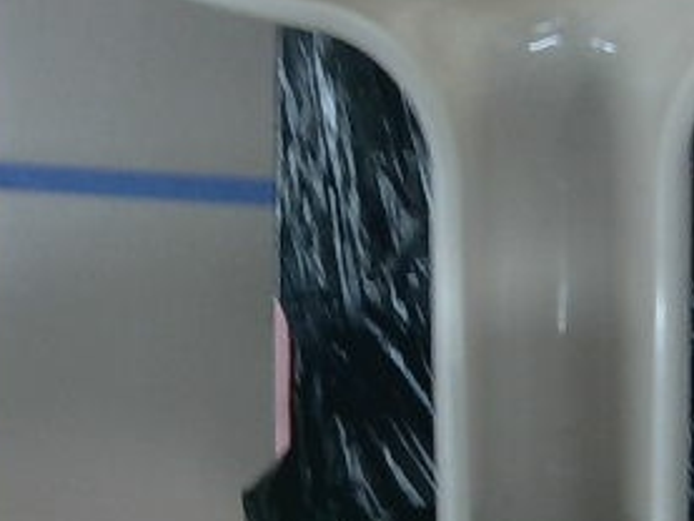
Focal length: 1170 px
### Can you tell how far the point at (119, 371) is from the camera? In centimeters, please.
around 44.0 cm

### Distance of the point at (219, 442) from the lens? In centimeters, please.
around 43.1 cm

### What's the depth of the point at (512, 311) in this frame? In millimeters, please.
around 145 mm

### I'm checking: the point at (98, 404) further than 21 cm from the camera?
yes

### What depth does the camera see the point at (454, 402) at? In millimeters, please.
around 142 mm

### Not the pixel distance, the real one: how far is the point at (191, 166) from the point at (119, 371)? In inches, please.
around 3.2 in

